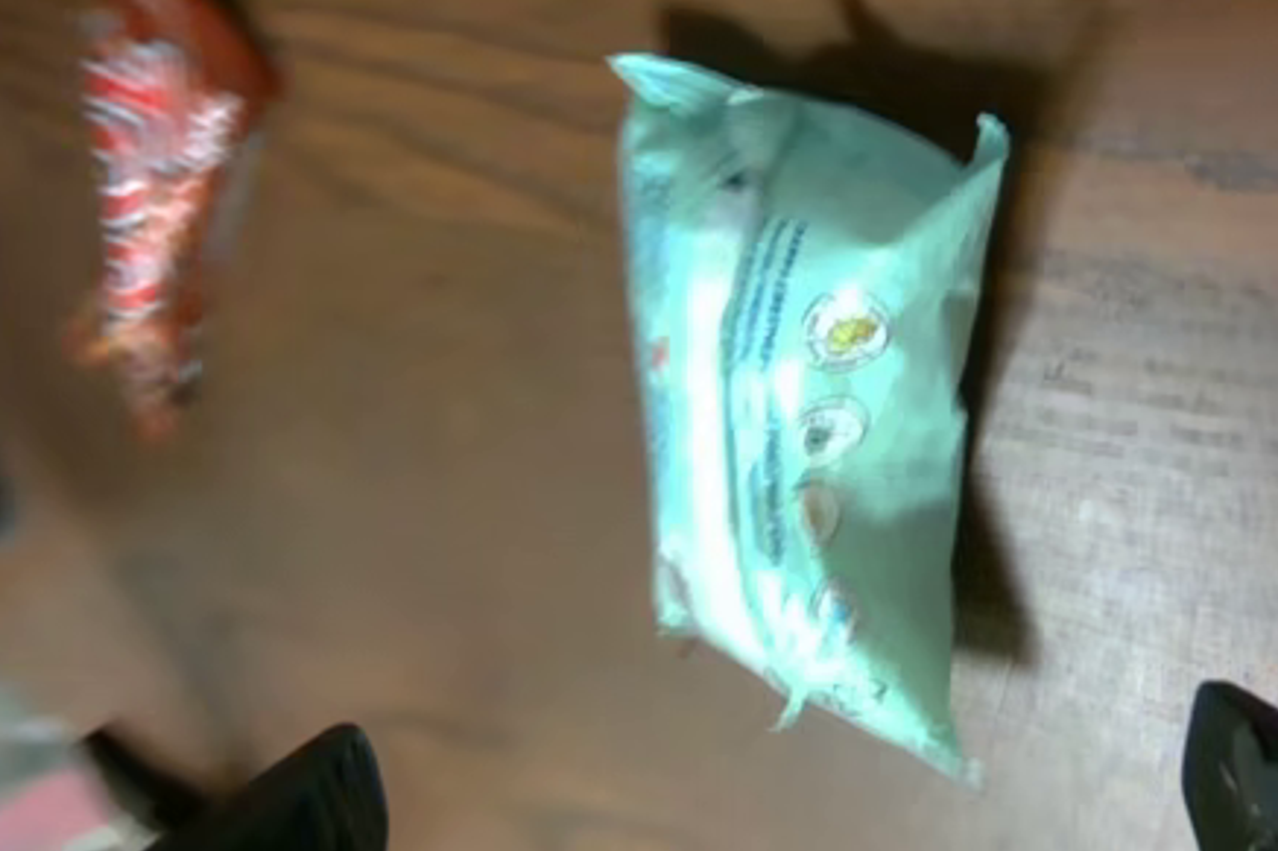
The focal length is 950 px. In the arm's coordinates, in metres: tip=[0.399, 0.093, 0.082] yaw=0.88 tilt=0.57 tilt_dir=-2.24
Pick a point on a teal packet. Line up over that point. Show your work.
Teal packet: pixel (805, 212)
Where the gripper would land: (1048, 445)
Offset right in the picture: about -0.031 m
Offset up in the picture: about 0.043 m
Picture right, in the arm's axes = (cos(yaw), sin(yaw)) = (cos(0.88), sin(0.88)) = (0.637, 0.771)
Picture up, in the arm's axes = (-sin(yaw), cos(yaw)) = (-0.771, 0.637)
Move = offset right * picture right + offset up * picture up = -0.031 * (0.637, 0.771) + 0.043 * (-0.771, 0.637) = (-0.053, 0.003) m
Goal = tip + move = (0.399, 0.093) + (-0.053, 0.003) = (0.346, 0.096) m
Distance to move = sqrt((-0.053)^2 + 0.003^2) = 0.053 m
Already lined up (within 0.02 m)? 0.053 >= 0.02, so no
